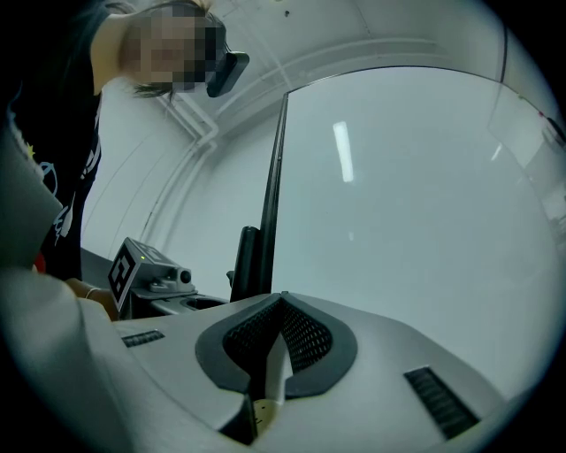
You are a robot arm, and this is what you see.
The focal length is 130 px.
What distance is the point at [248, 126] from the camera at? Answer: 70.4 in
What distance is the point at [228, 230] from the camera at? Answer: 36.7 in
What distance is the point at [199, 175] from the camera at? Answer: 56.9 in
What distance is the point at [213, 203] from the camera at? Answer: 48.1 in
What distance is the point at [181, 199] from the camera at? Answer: 47.3 in
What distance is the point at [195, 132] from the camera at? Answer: 50.9 in
